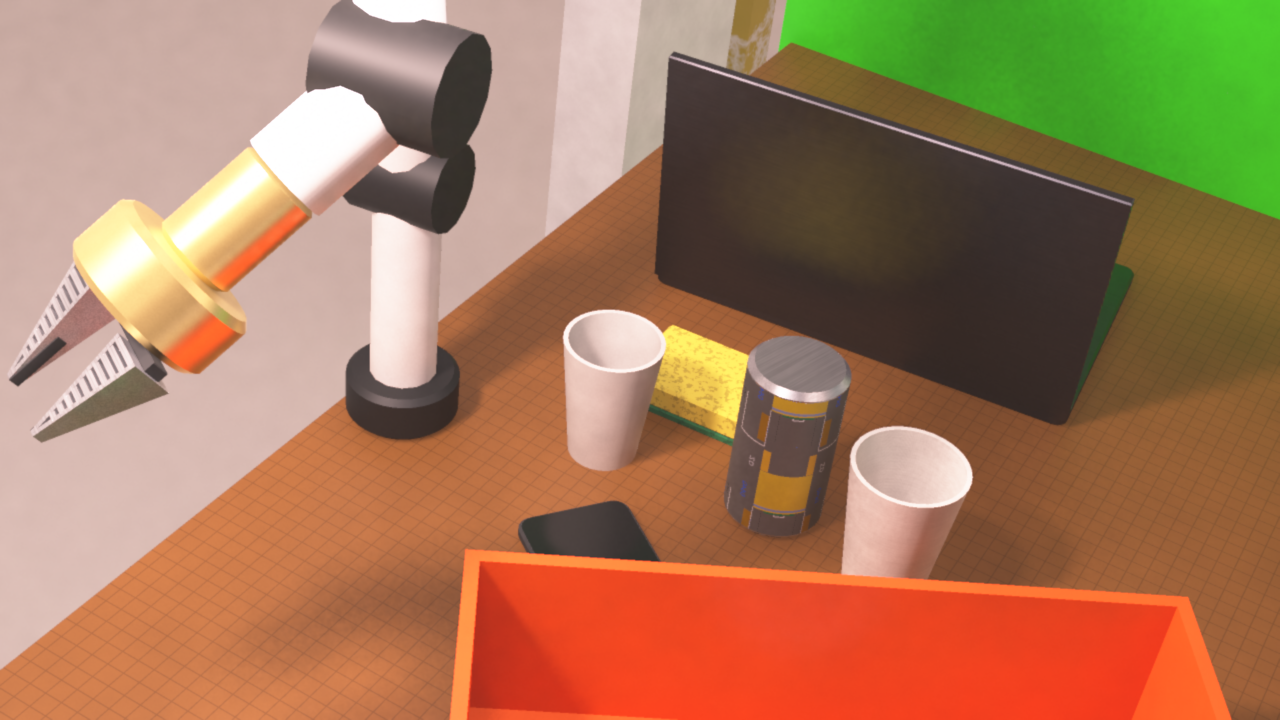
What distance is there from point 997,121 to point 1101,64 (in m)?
0.113

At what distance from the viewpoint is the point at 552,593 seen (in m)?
0.978

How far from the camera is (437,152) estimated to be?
31.72 inches

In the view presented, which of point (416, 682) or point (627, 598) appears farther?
point (416, 682)

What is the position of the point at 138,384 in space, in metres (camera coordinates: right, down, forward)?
(-0.219, 0.011, 0.785)

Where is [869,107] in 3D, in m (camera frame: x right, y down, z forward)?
(0.211, -0.232, 1.650)

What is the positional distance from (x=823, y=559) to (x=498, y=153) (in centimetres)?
205.3

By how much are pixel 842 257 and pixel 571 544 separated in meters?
0.307

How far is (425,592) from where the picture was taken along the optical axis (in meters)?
1.106

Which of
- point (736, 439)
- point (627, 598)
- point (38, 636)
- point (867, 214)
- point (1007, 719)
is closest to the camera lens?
point (627, 598)

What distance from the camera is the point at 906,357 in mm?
1325

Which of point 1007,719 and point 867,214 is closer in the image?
point 1007,719

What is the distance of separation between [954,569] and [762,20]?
1.616m

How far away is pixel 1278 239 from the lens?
1.541 m

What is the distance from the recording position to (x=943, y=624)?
3.270 feet

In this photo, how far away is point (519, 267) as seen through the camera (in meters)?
1.391

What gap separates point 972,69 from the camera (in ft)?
5.415
